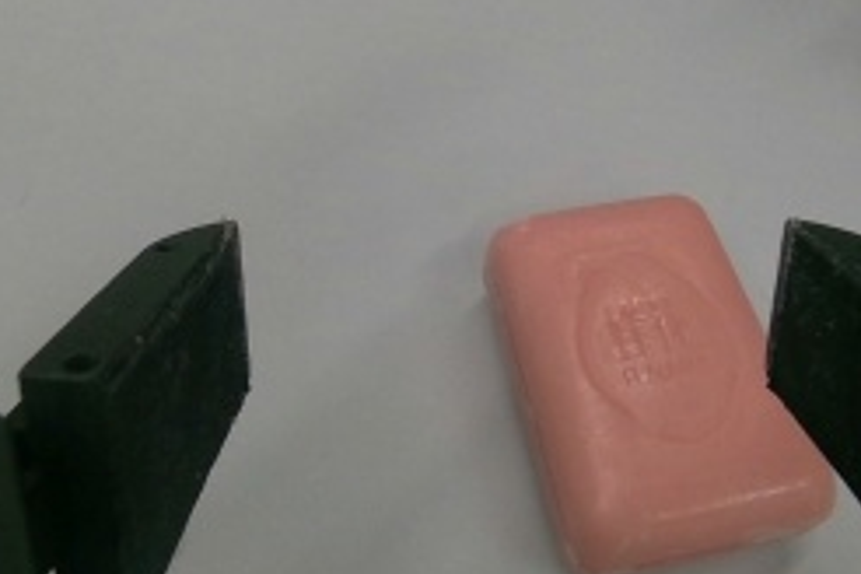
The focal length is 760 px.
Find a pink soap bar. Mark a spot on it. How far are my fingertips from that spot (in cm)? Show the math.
Where the fingertips would meet: at (499, 267), depth: about 11.2 cm
Pink soap bar: at (684, 467), depth: about 14.0 cm
Ahead = object depth - fingertip depth = 14.0 - 11.2 = 2.8 cm
Right of the fingertips: about 3.7 cm
Down from the fingertips: about 3.9 cm
Straight-line distance = sqrt(ahead^2 + right^2 + down^2) = sqrt(2.8^2 + 3.7^2 + 3.9^2) = 6.1 cm
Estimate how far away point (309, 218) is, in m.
0.204
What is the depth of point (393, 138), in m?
0.220
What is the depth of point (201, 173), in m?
0.212
